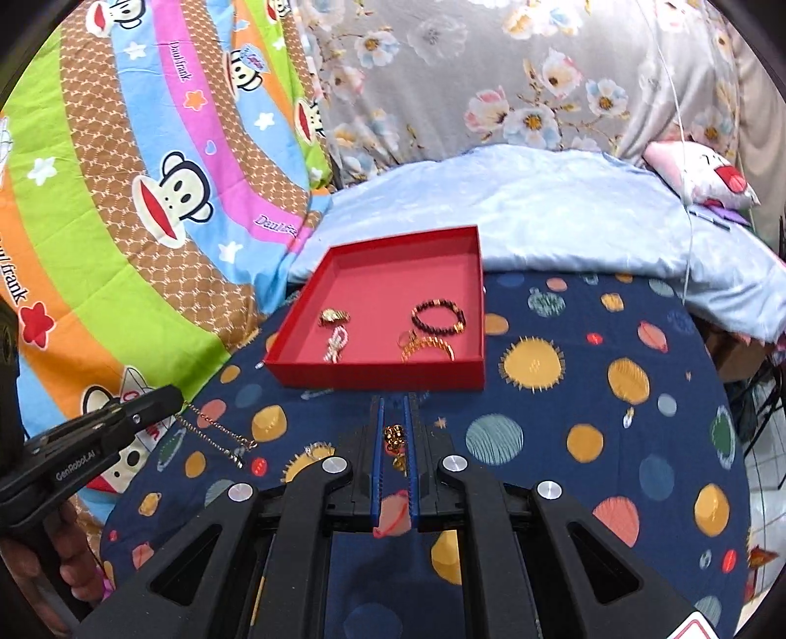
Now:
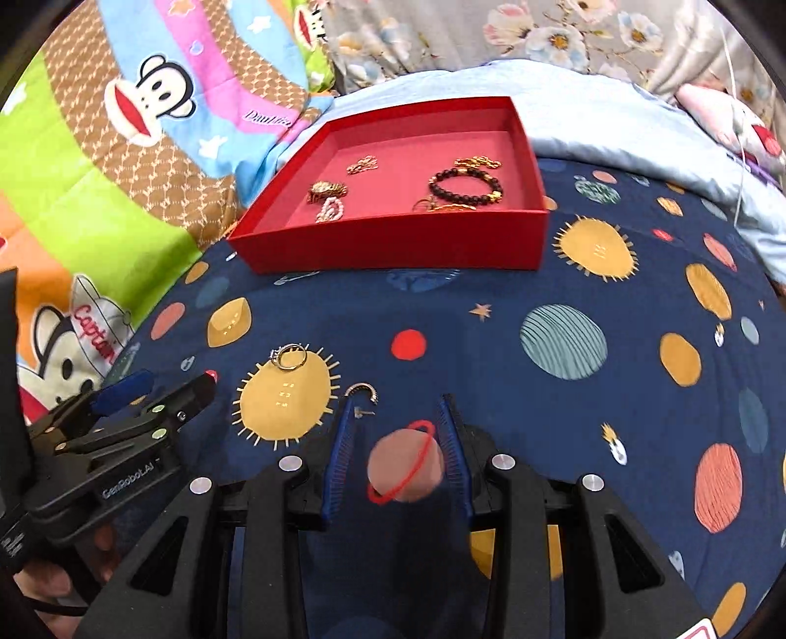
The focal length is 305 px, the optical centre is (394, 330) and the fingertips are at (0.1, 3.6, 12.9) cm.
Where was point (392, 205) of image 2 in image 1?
[383, 335]
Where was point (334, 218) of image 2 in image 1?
[341, 346]
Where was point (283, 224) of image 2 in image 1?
[301, 344]
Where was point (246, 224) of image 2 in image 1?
[275, 349]
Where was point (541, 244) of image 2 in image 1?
[481, 376]
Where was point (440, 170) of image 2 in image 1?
[420, 302]
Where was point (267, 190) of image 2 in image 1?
[288, 317]
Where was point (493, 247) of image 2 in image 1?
[449, 380]
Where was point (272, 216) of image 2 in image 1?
[293, 339]
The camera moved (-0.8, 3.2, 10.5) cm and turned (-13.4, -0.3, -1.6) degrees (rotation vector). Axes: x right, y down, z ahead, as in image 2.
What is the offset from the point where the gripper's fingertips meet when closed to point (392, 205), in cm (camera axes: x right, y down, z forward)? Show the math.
Same point in image 1: (383, 335)
Lens distortion: too large to triangulate
Estimated depth ≈ 25.8 cm
Right of the camera ≈ -0.2 cm
Down from the camera ≈ -11.3 cm
From the fingertips = (right, down, depth) − fingertips = (-0.2, -11.3, 25.8) − (0.1, 3.6, 12.9) = (-0.3, -14.9, 12.9) cm
If I closed now, would that point be between the fingertips? no
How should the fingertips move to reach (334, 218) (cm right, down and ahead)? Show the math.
Same point in image 1: (341, 346)
Lens distortion: too large to triangulate
Estimated depth ≈ 26.2 cm
Right of the camera ≈ -5.5 cm
Down from the camera ≈ -10.3 cm
From the fingertips = (right, down, depth) − fingertips = (-5.5, -10.3, 26.2) − (0.1, 3.6, 12.9) = (-5.6, -13.9, 13.3) cm
If I closed now, would that point be between the fingertips? no
